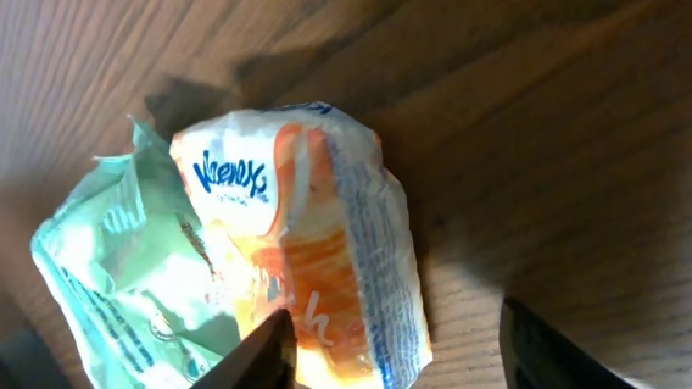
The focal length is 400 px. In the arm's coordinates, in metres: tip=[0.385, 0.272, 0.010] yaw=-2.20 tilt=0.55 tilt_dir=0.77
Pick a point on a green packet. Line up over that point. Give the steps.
Green packet: pixel (117, 245)
Spot straight below the gripper: (385, 339)
Offset right in the image ≈ -0.056 m
Offset up in the image ≈ 0.022 m
Image right, in the arm's axes = (cos(yaw), sin(yaw)) = (cos(-2.20), sin(-2.20)) = (-0.589, -0.808)
Image up, in the arm's axes = (-sin(yaw), cos(yaw)) = (0.808, -0.589)
Move = offset right * image right + offset up * image up = -0.056 * (-0.589, -0.808) + 0.022 * (0.808, -0.589) = (0.051, 0.032) m
Goal = tip + move = (0.385, 0.272) + (0.051, 0.032) = (0.436, 0.304) m
Length of the move = sqrt(0.051^2 + 0.032^2) = 0.060 m
Already lined up (within 0.02 m)? 0.060 >= 0.02, so no
